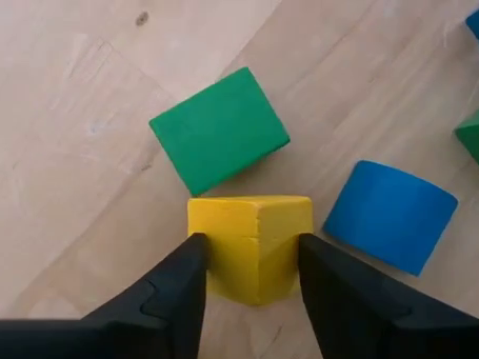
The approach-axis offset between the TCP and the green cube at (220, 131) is 1 cm.
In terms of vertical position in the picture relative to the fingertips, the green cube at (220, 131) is further up.
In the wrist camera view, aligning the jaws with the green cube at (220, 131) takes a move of 1 cm to the left and 4 cm up.
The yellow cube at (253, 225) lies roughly 2 cm from the fingertips.
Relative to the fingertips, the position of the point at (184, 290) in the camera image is lower.
